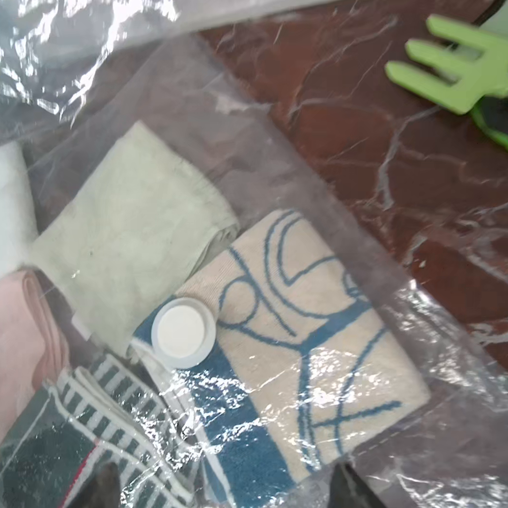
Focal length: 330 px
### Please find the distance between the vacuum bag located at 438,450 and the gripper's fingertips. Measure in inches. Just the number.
9.6

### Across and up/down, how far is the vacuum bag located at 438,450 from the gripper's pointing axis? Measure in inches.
6.6 to the right / 5.3 down

